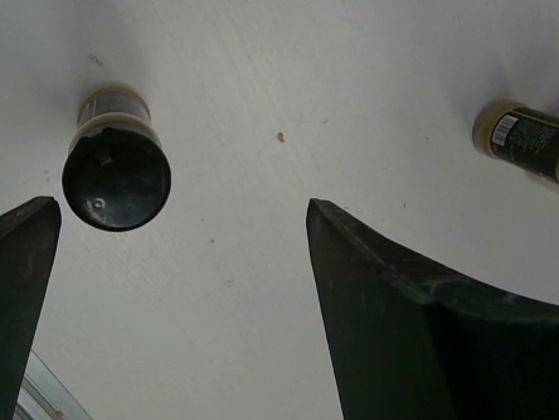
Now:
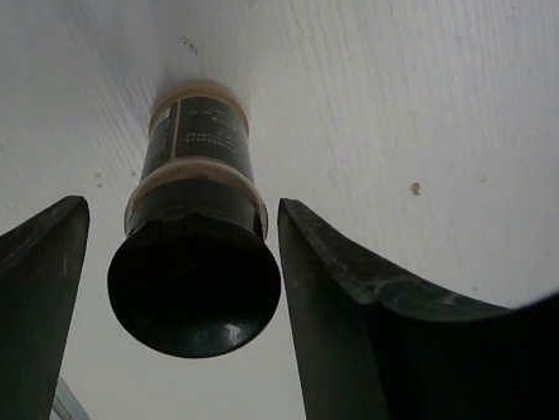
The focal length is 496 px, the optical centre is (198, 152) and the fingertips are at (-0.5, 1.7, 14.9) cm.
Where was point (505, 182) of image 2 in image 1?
[341, 120]
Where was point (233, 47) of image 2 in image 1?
[126, 55]
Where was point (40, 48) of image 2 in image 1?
out of view
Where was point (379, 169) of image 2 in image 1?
[251, 127]
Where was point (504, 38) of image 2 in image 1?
[307, 19]
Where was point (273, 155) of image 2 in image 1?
[173, 130]
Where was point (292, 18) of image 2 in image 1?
[163, 29]
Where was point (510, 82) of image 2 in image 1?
[321, 48]
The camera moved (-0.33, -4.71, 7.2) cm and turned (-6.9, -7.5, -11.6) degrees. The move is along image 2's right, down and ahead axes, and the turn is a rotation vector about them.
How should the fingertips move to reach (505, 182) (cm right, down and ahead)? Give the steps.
In image 1: (341, 120)
Lens distortion: small
Corrected for the turn = (341, 120) rotated by (6.9, 7.5, 11.6) degrees = (426, 95)
Parallax in y = 95 − 182 = -87 px
Pixels from centre = 95 − 152 = -57 px
Depth = (focal length × move down − pixels from centre × move ahead) ÷ parallax = (496 × (-4.71) − (-57) × 7.2) ÷ (-87) = (-2336.16 − (-410.4)) ÷ (-87) = -1925.76 ÷ (-87) = 22.1 cm
Right of the camera ≈ 13.8 cm
Down from the camera ≈ 1.4 cm
From the fingertips = (right, down, depth) − fingertips = (13.8, 1.4, 22.1) − (-0.5, 1.7, 14.9) = (14.3, -0.3, 7.2) cm
Between the fingers? no
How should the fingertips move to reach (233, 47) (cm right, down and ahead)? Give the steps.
In image 1: (126, 55)
Lens distortion: small
Corrected for the turn = (126, 55) rotated by (6.9, 7.5, 11.6) degrees = (217, -14)
Parallax in y = -14 − 47 = -61 px
Pixels from centre = -14 − 152 = -166 px
Depth = (focal length × move down − pixels from centre × move ahead) ÷ parallax = (496 × (-4.71) − (-166) × 7.2) ÷ (-61) = (-2336.16 − (-1195.2)) ÷ (-61) = -1140.96 ÷ (-61) = 18.7 cm
Right of the camera = (x − centre x) × depth ÷ focal length = (233 − 198) × 18.7 ÷ 496 = 1.3 cm
Down from the camera = (y − centre y) × depth ÷ focal length = (47 − 152) × 18.7 ÷ 496 = -4.0 cm
From the fingertips = (right, down, depth) − fingertips = (1.3, -4.0, 18.7) − (-0.5, 1.7, 14.9) = (1.8, -5.7, 3.8) cm
Between the fingers? no
